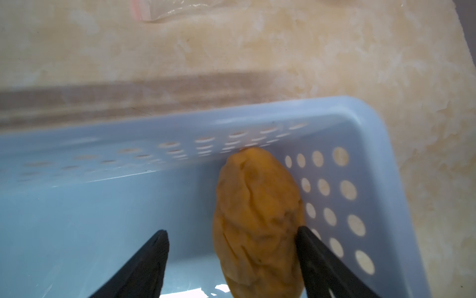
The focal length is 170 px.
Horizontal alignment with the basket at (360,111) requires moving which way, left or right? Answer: right
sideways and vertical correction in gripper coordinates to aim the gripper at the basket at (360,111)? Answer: right by 53mm / up by 68mm
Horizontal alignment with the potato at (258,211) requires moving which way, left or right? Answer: right
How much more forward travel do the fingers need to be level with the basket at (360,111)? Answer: about 5mm
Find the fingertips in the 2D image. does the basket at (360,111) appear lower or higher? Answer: higher
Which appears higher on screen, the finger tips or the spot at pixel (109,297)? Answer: the finger tips
